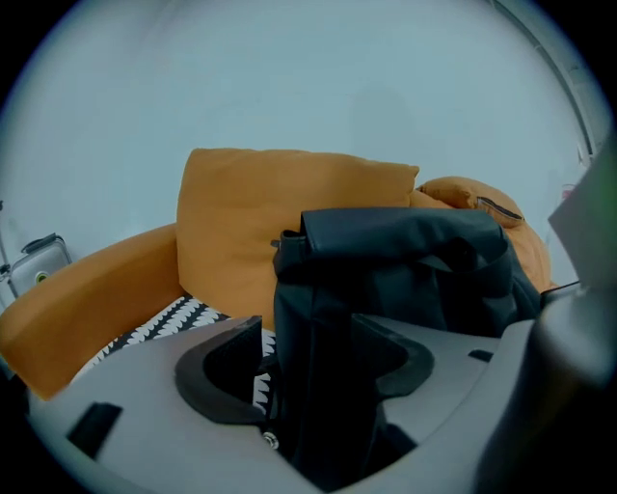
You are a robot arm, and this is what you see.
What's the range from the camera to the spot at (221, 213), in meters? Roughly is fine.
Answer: Its depth is about 0.24 meters.
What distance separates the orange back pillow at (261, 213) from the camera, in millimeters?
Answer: Roughly 224 millimeters from the viewpoint.
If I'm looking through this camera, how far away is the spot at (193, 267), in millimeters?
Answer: That's 281 millimeters.
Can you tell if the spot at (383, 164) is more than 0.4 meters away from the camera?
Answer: no
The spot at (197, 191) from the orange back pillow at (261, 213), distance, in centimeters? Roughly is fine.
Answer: I'd say 16 centimeters.
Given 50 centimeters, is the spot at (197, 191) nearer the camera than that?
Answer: yes
